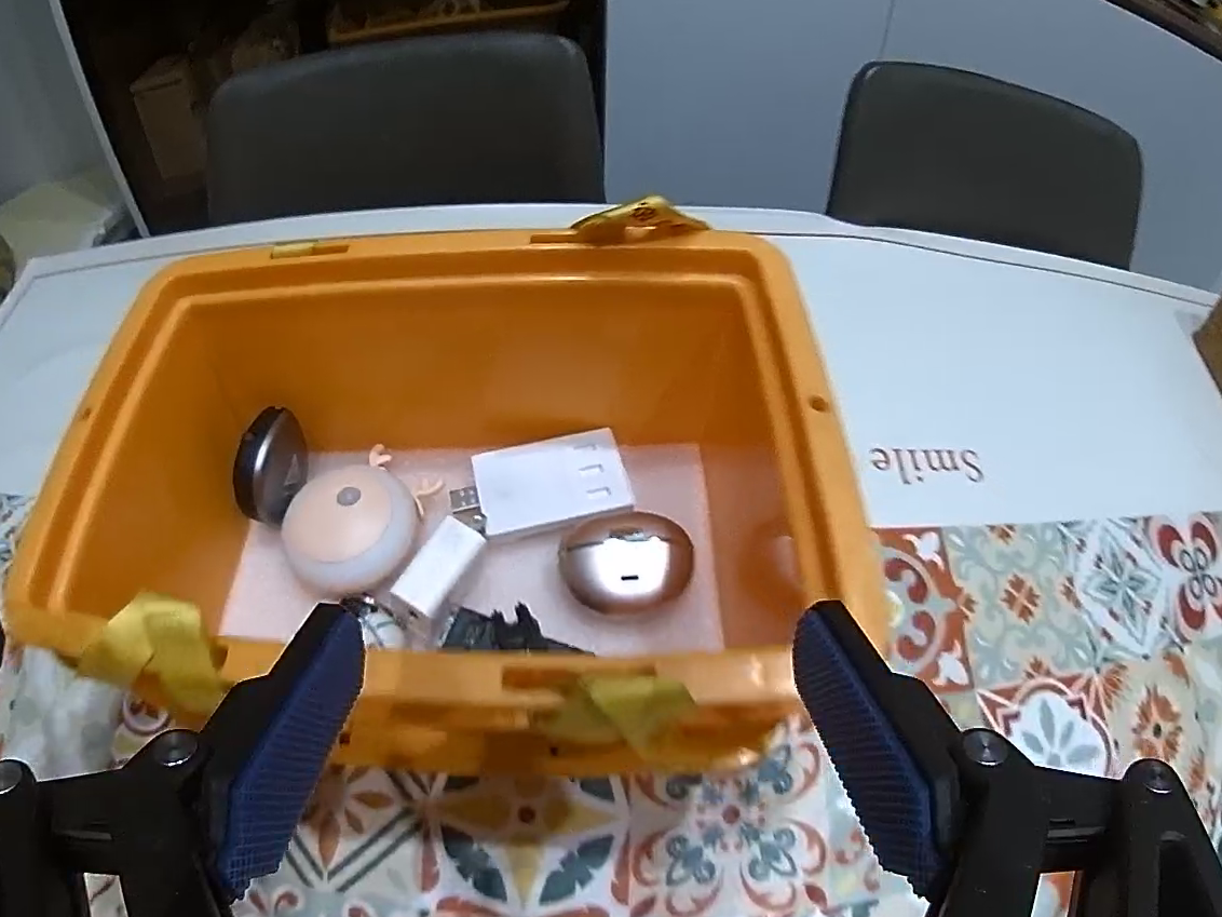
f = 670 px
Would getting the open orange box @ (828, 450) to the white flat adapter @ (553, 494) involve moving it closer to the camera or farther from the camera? Farther
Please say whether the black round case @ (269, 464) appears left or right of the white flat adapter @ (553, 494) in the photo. Left
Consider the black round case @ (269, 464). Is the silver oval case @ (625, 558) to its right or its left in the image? Right
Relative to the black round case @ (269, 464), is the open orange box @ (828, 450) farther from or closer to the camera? Closer
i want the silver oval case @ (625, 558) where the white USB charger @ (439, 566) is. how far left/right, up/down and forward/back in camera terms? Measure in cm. Left by 8.3 cm, down by 0.2 cm, back by 0.9 cm
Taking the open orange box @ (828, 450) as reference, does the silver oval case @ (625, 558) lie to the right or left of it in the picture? Left
